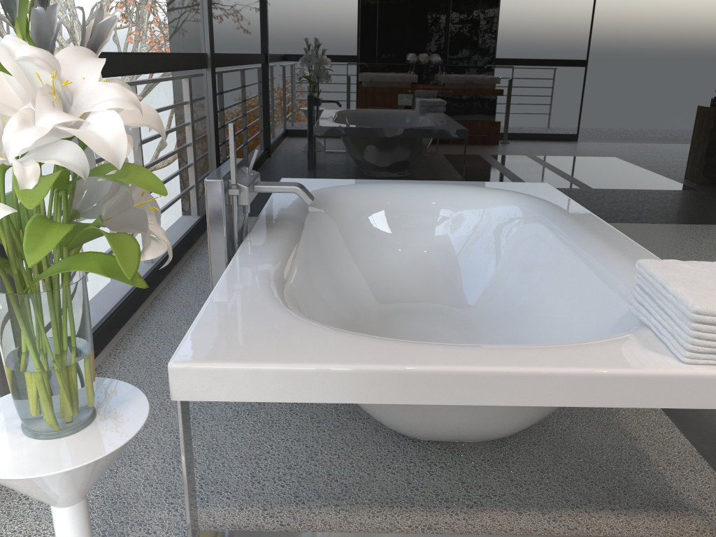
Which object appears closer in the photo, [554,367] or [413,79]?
[554,367]

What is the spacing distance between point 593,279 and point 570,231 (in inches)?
14.4

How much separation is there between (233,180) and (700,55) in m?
3.48

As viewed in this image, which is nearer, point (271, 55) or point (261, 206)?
point (271, 55)

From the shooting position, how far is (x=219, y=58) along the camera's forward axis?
401cm

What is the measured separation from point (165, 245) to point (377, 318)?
5.69ft

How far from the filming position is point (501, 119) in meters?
4.13

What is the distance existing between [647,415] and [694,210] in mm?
2858

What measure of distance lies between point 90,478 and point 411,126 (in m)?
3.46

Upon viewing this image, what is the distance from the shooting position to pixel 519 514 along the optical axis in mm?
1558

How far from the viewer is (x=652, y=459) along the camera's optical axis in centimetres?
178

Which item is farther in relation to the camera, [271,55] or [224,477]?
[271,55]

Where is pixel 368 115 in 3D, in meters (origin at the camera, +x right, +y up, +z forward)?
(0.07, 0.98, 4.12)

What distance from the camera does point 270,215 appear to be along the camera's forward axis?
7.73 feet

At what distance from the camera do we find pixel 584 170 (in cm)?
424

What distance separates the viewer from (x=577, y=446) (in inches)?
72.4

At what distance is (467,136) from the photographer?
13.7 ft

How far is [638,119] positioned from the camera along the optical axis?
13.6 ft

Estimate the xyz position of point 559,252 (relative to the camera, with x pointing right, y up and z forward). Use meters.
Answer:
(0.74, 0.04, 2.28)

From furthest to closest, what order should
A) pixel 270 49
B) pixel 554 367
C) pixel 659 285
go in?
pixel 270 49 → pixel 659 285 → pixel 554 367

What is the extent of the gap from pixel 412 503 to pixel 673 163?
140 inches

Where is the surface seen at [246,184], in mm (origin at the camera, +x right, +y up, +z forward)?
(-367, 257, 2041)

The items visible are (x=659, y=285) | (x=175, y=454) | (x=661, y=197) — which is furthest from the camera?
(x=661, y=197)
